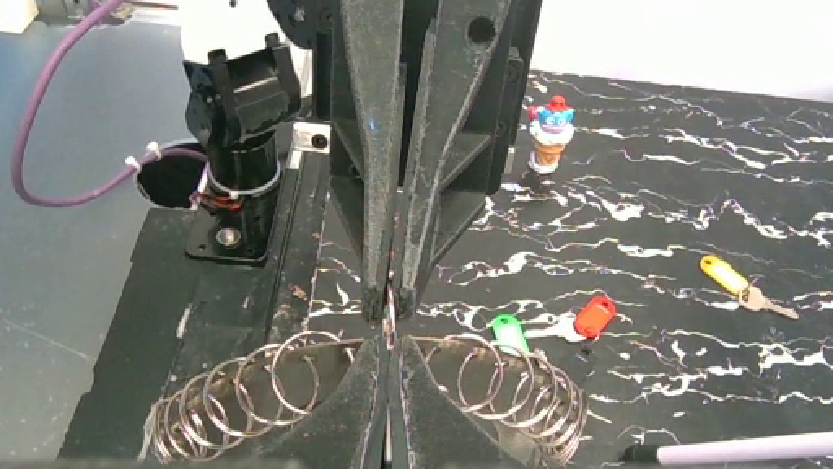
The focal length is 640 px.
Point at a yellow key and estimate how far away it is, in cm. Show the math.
Position in the image: (716, 269)
Edges: (703, 257), (743, 291)
Size in pixels = sqrt((743 - 703)**2 + (291 - 257)**2) = 52 px
Physical size ~ 4.5 cm
Distance from the camera = focal length * physical size / size in pixels = 640 * 4.5 / 52 = 55.4 cm
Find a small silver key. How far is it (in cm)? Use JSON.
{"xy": [749, 298], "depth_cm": 56.7}
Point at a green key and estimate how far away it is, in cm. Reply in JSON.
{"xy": [506, 328], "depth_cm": 51.9}
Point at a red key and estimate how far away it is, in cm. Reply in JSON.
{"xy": [597, 315], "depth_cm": 53.7}
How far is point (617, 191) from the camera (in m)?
0.65
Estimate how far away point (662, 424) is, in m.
0.48
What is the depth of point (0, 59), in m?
0.70
